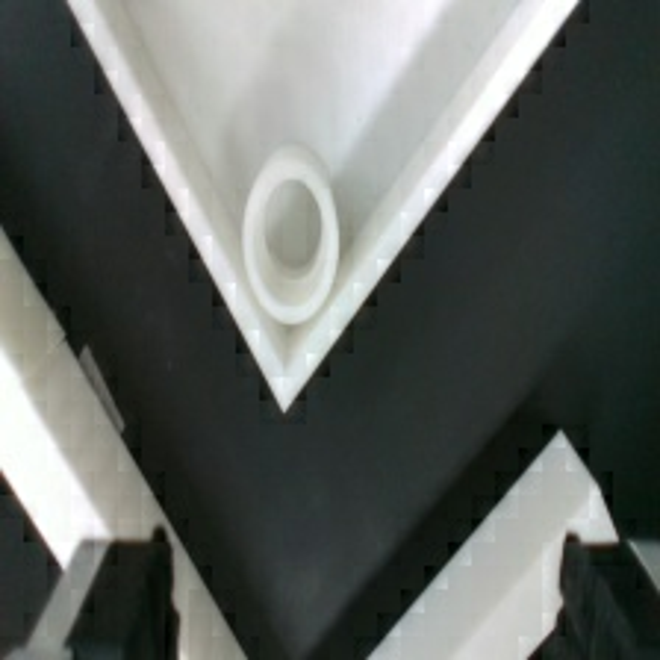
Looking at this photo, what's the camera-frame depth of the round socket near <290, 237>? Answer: The camera is 0.185 m from the round socket near <290, 237>.
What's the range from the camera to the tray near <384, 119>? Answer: Roughly 0.179 m from the viewpoint.
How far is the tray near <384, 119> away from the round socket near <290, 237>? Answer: About 0.045 m, straight-line.
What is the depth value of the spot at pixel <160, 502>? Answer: 0.204 m from the camera.
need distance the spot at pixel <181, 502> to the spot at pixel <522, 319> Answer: Looks like 0.153 m.
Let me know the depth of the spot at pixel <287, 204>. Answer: Estimated at 0.183 m.
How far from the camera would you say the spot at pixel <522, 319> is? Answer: 0.195 m.
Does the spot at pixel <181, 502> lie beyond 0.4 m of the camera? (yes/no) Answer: no
